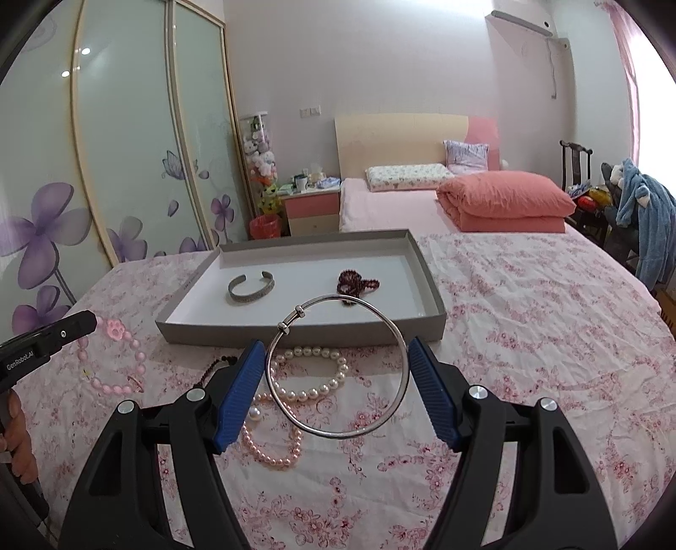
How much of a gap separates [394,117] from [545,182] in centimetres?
136.2

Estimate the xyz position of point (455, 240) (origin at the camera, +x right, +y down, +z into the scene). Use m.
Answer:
(0.206, -0.060, 0.422)

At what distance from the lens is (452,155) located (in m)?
1.886

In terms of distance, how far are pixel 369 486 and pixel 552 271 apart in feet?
1.276

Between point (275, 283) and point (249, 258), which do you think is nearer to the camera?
point (275, 283)

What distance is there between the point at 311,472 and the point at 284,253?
335mm

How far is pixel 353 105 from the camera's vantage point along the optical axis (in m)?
1.891

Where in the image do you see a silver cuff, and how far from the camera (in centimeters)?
(252, 289), 35.8 centimeters

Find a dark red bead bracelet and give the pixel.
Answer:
(357, 284)

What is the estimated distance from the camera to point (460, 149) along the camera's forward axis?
1838 mm

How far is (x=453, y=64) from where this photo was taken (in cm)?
158.8

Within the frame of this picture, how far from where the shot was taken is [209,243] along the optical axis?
1638mm

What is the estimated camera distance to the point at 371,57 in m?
1.641

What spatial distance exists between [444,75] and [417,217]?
1.576 meters

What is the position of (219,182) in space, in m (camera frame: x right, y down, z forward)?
(-0.911, -0.707, 1.785)

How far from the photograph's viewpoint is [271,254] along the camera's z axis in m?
0.425

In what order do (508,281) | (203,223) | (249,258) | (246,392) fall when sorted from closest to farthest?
1. (246,392)
2. (508,281)
3. (249,258)
4. (203,223)

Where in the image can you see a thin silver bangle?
[336, 366]

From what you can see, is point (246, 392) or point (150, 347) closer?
point (246, 392)

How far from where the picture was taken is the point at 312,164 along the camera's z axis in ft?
6.902
